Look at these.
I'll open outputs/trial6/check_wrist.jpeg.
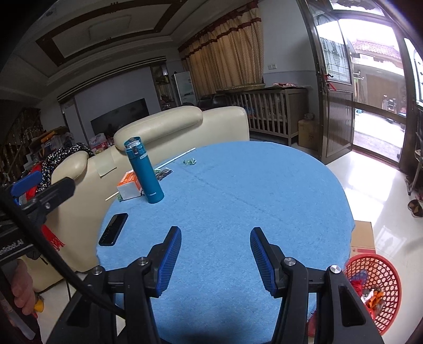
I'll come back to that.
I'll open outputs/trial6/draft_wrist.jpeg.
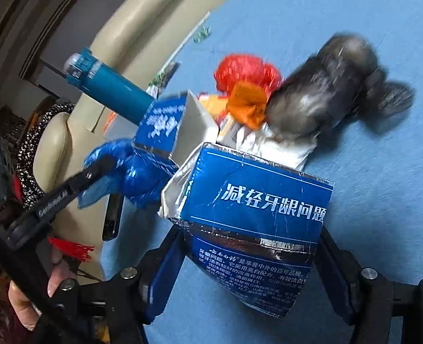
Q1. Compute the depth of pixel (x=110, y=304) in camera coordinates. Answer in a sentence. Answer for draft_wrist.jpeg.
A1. It's 6 centimeters away.

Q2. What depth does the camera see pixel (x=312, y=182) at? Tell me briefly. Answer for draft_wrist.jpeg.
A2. Maybe 9 centimeters.

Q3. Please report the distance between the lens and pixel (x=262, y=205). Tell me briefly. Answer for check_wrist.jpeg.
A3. Roughly 42 centimeters from the viewpoint.

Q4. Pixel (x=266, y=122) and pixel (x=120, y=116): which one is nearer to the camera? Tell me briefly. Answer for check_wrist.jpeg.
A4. Pixel (x=266, y=122), it seems.

